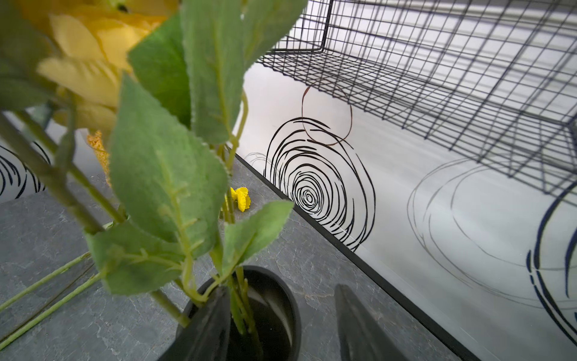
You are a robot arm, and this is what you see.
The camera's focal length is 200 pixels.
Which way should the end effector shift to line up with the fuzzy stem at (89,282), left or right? left
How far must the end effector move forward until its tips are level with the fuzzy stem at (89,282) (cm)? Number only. 14.6
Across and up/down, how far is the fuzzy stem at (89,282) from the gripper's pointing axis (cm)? left by 29.9, down by 18.3
